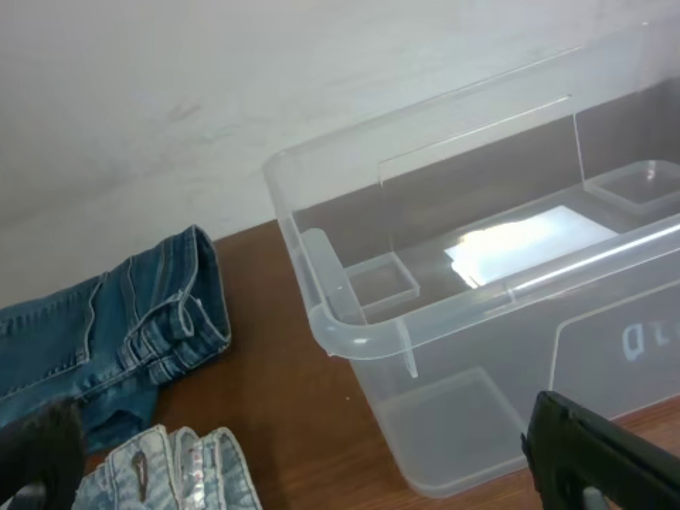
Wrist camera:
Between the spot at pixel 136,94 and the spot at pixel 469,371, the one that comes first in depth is the spot at pixel 469,371.
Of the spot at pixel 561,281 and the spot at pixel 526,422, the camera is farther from the spot at pixel 526,422.
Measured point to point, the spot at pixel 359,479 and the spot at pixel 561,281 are 6.7 inches apart.
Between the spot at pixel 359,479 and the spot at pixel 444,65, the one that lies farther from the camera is the spot at pixel 444,65.
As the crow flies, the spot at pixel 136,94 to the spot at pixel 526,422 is 20.7 inches.
